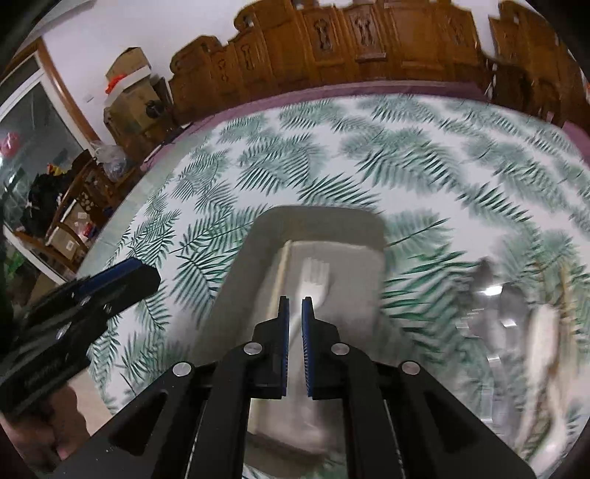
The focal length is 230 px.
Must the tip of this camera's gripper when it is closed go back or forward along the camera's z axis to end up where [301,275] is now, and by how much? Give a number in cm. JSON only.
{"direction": "forward", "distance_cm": 8.2}

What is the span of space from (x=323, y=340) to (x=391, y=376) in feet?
0.106

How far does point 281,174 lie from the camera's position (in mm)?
348

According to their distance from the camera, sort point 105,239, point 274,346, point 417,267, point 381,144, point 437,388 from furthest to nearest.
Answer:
point 105,239 → point 381,144 → point 417,267 → point 274,346 → point 437,388

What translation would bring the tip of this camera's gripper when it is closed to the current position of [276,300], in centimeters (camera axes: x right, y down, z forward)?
(-1.7, 1.3, 8.6)

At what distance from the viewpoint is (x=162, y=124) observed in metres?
1.398

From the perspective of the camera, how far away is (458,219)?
0.199 m

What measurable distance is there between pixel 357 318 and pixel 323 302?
0.114 ft

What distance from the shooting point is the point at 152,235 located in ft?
1.271

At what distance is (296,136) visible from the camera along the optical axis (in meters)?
0.418

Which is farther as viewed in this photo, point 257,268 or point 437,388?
point 257,268

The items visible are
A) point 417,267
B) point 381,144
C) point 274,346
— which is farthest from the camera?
point 381,144

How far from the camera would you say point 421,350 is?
0.146 m

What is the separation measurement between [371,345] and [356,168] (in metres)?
0.235

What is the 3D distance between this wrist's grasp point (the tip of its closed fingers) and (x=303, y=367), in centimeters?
7.5

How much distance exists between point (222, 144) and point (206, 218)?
1.006 feet

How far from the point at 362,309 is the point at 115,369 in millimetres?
351

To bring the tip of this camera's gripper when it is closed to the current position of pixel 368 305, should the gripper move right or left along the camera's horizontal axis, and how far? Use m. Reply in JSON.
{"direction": "right", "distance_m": 0.063}

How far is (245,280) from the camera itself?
0.673ft

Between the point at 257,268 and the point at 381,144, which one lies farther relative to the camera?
the point at 381,144

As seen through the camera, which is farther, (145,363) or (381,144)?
(381,144)

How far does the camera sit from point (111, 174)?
124.3 centimetres

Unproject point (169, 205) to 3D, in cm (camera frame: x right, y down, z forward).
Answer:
(-26.9, -9.3, 43.3)

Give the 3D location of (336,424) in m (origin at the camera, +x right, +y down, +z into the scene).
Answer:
(0.033, 0.135, 0.134)

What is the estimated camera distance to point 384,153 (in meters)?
0.302

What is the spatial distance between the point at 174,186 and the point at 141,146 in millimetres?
1356

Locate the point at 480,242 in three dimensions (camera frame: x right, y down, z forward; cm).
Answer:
(19.2, -0.6, 17.5)
